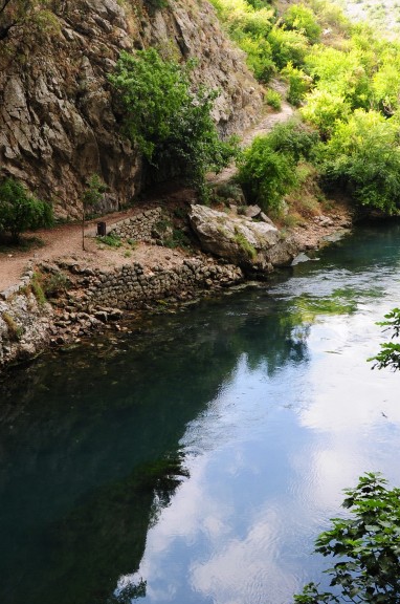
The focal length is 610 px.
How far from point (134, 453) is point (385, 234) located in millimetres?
17899

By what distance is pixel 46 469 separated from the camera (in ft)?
32.4

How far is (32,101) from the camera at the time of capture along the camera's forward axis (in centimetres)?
1730

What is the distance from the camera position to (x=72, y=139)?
59.2 ft

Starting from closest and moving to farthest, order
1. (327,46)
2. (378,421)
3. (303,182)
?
(378,421)
(303,182)
(327,46)

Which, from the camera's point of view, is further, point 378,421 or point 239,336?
point 239,336

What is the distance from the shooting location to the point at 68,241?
54.6ft

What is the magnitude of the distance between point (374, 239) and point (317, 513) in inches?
685

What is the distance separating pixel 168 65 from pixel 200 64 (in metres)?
7.23

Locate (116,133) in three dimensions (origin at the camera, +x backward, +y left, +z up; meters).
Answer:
(-18.84, 2.64, 5.33)

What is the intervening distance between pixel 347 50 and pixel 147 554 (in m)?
42.9

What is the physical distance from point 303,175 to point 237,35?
45.6ft

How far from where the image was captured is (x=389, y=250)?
872 inches

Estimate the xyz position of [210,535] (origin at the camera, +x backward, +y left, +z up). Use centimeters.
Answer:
(-822, -13, -294)

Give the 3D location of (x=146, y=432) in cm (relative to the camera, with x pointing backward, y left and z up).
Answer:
(-1089, 94, -222)

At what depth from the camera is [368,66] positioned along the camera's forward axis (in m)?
40.0

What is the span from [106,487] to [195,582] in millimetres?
2360

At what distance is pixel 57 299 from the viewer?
48.6 ft

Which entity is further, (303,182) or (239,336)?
(303,182)

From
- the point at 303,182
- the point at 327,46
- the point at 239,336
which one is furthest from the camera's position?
the point at 327,46

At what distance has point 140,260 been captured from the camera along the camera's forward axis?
16.8 meters

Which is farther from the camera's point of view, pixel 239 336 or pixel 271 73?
pixel 271 73

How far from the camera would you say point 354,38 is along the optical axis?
44.4 m
